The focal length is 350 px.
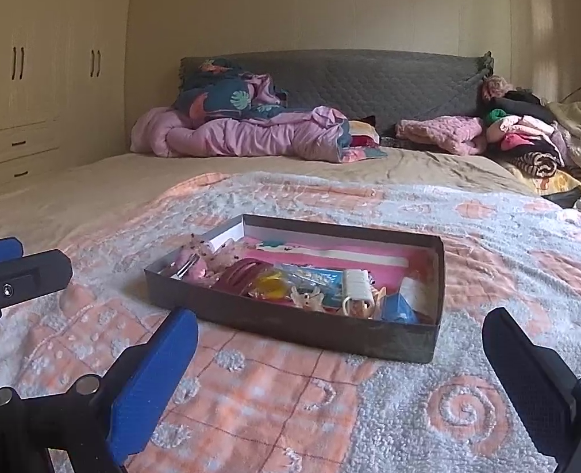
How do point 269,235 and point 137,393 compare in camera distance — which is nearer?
point 137,393

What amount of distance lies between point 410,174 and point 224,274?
2.927 ft

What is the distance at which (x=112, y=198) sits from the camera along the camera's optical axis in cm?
83.9

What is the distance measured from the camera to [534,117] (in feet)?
4.591

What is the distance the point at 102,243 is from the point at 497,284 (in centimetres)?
58.1

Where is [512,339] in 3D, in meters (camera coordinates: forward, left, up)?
(0.081, -0.061, -0.030)

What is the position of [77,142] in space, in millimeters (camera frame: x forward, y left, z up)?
(2334, 1698, 682)

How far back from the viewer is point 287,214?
67.0 centimetres

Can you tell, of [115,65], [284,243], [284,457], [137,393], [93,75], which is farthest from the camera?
[115,65]

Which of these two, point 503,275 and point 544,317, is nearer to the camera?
point 544,317

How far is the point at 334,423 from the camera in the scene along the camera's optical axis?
222mm

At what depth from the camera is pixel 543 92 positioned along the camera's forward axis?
1.822 metres

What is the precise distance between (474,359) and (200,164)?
128.1 centimetres

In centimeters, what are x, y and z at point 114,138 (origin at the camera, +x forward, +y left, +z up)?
(274.3, 156.9, 81.6)

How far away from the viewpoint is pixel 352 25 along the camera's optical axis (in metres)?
2.077

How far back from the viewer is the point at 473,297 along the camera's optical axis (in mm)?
351

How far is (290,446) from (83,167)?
62.99 inches

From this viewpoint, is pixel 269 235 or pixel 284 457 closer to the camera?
pixel 284 457

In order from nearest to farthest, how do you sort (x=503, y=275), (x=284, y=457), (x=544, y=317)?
1. (x=284, y=457)
2. (x=544, y=317)
3. (x=503, y=275)

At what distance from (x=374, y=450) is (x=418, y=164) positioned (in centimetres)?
125.4

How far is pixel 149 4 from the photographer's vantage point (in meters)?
2.400

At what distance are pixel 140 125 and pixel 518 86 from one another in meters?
2.235

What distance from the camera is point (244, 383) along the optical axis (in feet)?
0.846
